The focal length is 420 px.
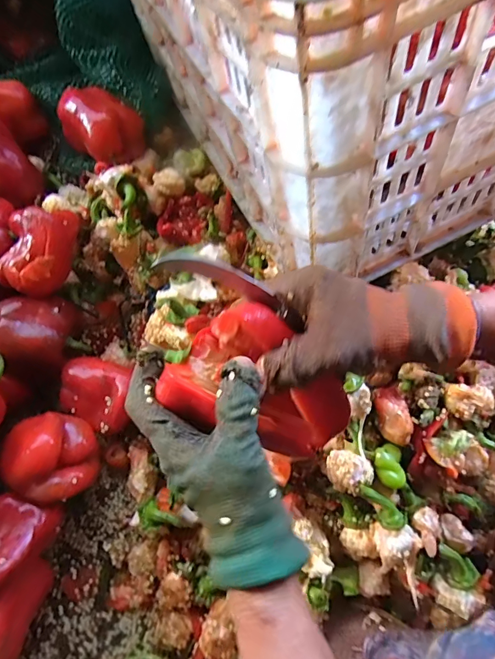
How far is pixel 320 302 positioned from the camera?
0.254 metres

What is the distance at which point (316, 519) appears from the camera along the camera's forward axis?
422 millimetres

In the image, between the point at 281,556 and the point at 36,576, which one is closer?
the point at 281,556

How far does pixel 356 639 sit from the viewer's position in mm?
381

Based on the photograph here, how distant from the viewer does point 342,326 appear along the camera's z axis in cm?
24.9

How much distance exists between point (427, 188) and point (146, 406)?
277 millimetres

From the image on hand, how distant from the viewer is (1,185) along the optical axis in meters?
0.459

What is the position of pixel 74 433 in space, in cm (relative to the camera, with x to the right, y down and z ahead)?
(-17.8, 10.7, 43.2)

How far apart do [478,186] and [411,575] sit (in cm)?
35.1

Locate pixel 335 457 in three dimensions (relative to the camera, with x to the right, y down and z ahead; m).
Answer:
(0.082, 0.119, 0.388)

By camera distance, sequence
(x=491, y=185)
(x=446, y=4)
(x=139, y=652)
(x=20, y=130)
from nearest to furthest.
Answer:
(x=446, y=4) < (x=491, y=185) < (x=139, y=652) < (x=20, y=130)

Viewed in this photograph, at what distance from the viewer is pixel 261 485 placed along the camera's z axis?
234 millimetres

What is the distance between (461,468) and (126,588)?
0.360m

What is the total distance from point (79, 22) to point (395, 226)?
16.61 inches

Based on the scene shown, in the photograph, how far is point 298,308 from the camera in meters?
0.265

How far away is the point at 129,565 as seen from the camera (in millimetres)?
438

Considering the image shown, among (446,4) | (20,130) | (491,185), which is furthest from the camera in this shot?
(20,130)

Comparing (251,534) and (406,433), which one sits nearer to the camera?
(251,534)

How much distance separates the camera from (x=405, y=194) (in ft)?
1.127

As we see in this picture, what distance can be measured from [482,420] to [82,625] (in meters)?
0.456

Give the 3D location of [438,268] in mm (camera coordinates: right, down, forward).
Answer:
(203, -65, 443)

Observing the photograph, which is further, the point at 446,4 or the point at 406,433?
the point at 406,433

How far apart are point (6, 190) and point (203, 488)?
1.355 feet
